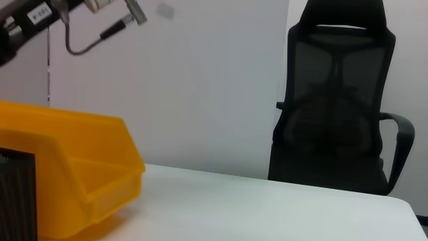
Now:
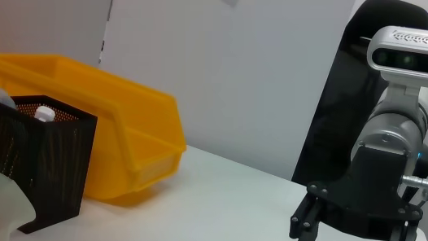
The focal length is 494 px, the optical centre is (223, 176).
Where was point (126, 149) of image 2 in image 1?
[75, 181]
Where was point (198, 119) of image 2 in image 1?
[160, 136]
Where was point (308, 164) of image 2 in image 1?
[292, 159]
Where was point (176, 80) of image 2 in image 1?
[130, 101]
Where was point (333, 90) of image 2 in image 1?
[301, 82]
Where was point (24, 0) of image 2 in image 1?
out of view
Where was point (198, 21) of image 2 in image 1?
[140, 38]
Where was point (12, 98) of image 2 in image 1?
out of view
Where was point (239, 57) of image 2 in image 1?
[188, 66]
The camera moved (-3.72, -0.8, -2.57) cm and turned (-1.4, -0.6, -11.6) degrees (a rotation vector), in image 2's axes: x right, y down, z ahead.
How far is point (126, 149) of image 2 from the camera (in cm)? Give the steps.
Match in image 1: (75, 181)
Lens distortion: small
Corrected for the turn = (75, 181) rotated by (1.4, 0.6, 11.6) degrees = (84, 140)
Shift in x = 84 − 126 = -42 px
Pixels from centre = 84 − 223 = -139 px
Depth = (focal length × move right − pixels from centre × move ahead) ÷ shift = (494 × (-3.72) − (-139) × (-2.57)) ÷ (-42) = (-1837.68 − 357.23) ÷ (-42) = -2194.91 ÷ (-42) = 52.3 cm
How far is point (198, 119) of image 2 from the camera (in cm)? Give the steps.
Match in image 1: (160, 136)
Lens distortion: small
Corrected for the turn = (160, 136) rotated by (1.4, 0.6, 11.6) degrees = (176, 113)
Shift in x = 176 − 198 = -22 px
Pixels from centre = 176 − 223 = -47 px
Depth = (focal length × move right − pixels from centre × move ahead) ÷ shift = (494 × (-3.72) − (-47) × (-2.57)) ÷ (-22) = (-1837.68 − 120.79) ÷ (-22) = -1958.47 ÷ (-22) = 89.0 cm
